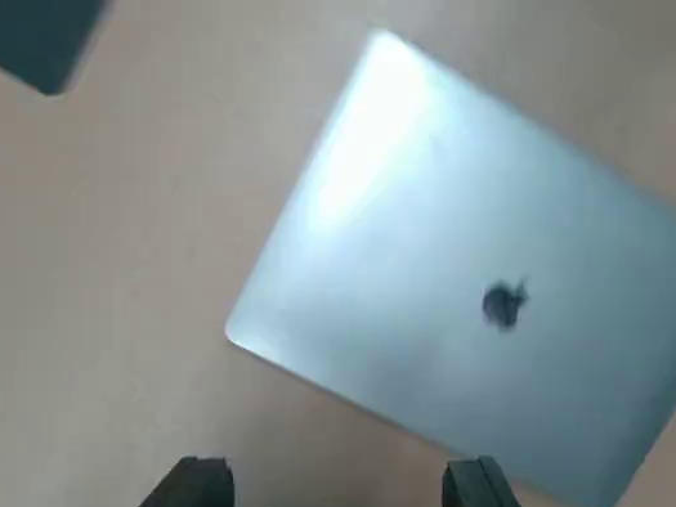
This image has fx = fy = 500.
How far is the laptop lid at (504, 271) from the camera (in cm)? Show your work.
Actual size ≈ 21.6 cm
Opposite edges: (421, 434), (569, 145)
Size in pixels = √((569 − 421)² + (434 − 145)²) = 325 px
Distance = focal length × actual size ÷ size in pixels = 500 × 21.6 ÷ 325 = 33.2 cm
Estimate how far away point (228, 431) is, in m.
0.346
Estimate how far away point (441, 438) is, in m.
0.349
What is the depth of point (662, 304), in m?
0.342
